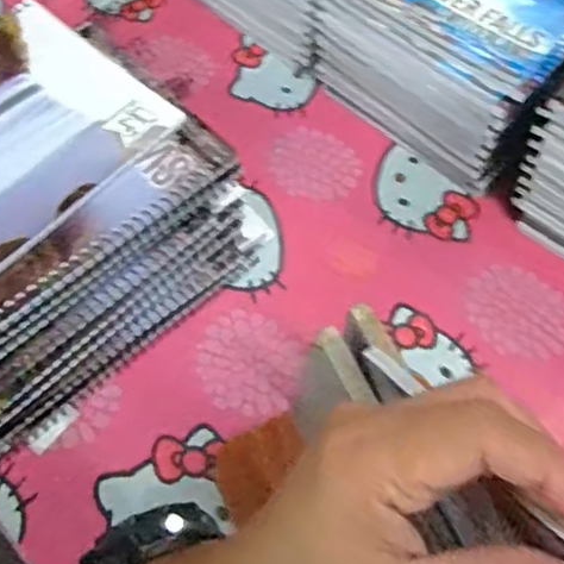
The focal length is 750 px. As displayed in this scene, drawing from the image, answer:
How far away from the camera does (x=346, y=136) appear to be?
1.862 ft

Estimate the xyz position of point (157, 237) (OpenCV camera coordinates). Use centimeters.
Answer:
(-7.0, -2.6, 41.7)

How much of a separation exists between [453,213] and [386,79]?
0.106 meters

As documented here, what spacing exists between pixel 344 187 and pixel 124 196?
192 mm

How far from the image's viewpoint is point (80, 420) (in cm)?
45.9

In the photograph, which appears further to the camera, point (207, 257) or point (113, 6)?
point (113, 6)

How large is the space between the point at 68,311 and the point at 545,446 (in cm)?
26.2

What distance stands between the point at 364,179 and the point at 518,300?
132 mm

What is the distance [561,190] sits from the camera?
48.6cm

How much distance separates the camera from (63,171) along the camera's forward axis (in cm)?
40.3

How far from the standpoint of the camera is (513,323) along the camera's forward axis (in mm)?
503

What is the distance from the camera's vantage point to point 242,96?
0.578m

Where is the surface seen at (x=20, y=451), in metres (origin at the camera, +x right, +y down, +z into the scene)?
(-0.151, 0.094, 0.449)

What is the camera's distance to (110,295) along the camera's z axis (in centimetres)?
41.8

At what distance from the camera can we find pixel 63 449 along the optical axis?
45.4cm

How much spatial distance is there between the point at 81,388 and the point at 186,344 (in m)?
0.068

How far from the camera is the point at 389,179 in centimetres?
55.0

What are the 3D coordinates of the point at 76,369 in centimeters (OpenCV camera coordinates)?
(-11.8, 4.7, 43.8)

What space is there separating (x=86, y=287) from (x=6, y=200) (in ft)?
0.210
